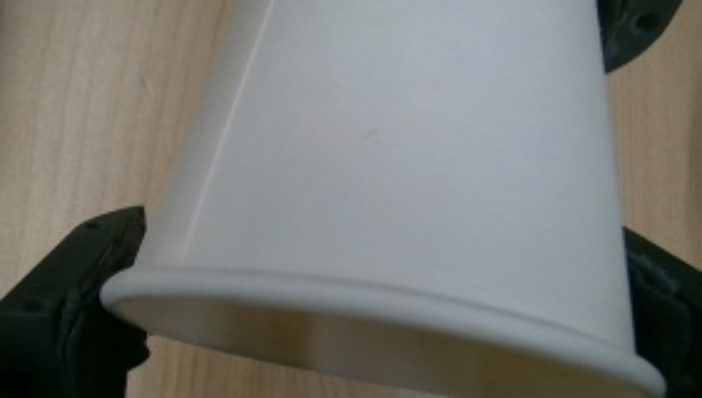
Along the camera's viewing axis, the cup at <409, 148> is 6 centimeters out.
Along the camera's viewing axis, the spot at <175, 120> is 17 centimeters out.
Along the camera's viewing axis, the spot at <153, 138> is 16 centimeters out.
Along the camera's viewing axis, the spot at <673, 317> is 7 centimeters out.
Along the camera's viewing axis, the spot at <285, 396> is 16 centimeters out.
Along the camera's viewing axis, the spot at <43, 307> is 6 centimeters out.
